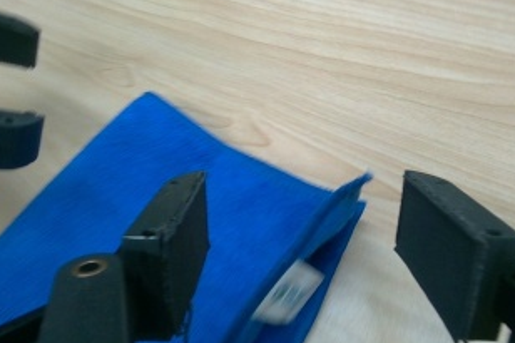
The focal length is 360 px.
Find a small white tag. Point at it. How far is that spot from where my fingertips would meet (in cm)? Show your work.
Where the fingertips would meet: at (302, 195), depth: about 11.2 cm
Small white tag: at (295, 286), depth: about 13.4 cm
Forward = object depth - fingertip depth = 13.4 - 11.2 = 2.2 cm
Right of the fingertips: about -0.1 cm
Down from the fingertips: about 3.5 cm
Total distance = sqrt(forward^2 + right^2 + down^2) = sqrt(2.2^2 + (-0.1)^2 + 3.5^2) = 4.1 cm
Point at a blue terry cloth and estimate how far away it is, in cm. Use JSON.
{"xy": [283, 220], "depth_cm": 15.9}
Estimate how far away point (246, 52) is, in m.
0.222
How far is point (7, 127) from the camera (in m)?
0.132
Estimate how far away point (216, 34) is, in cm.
23.4
